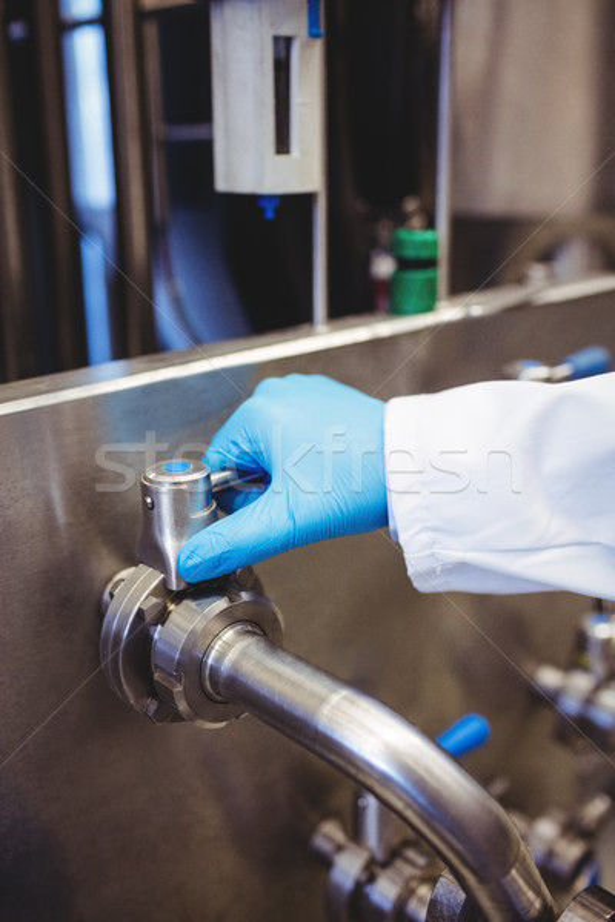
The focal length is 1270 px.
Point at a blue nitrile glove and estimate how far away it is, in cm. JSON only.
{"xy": [297, 474], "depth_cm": 77.7}
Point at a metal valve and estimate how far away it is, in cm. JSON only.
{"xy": [177, 607], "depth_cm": 71.8}
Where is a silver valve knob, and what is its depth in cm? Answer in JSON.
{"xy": [172, 514], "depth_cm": 70.3}
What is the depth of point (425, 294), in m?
0.96
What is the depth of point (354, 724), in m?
0.64
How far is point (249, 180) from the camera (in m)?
0.83
